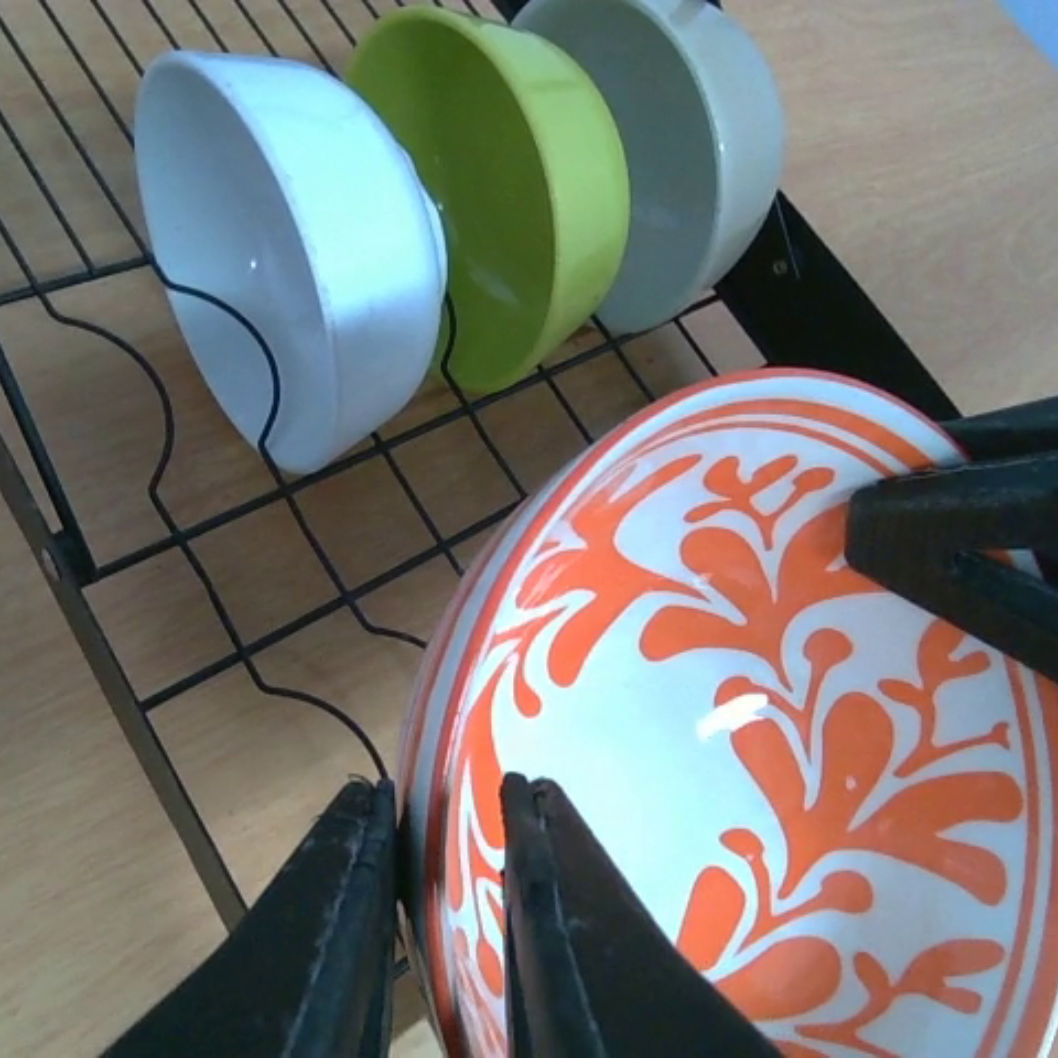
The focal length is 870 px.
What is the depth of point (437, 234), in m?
0.22
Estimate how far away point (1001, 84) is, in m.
0.57
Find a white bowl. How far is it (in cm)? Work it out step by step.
Position in the image: (287, 208)
Edge pixels: (191, 54), (400, 409)
Size in the image = sqrt((400 - 191)^2 + (409 - 54)^2) = 412 px
Actual size: about 9.7 cm
Depth = focal length * actual size / size in the image = 870 * 9.7 / 412 = 20.5 cm
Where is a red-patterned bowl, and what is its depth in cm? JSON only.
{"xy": [832, 787], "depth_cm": 15.6}
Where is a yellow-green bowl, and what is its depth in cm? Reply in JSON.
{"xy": [499, 192], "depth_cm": 29.1}
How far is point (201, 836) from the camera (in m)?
0.18
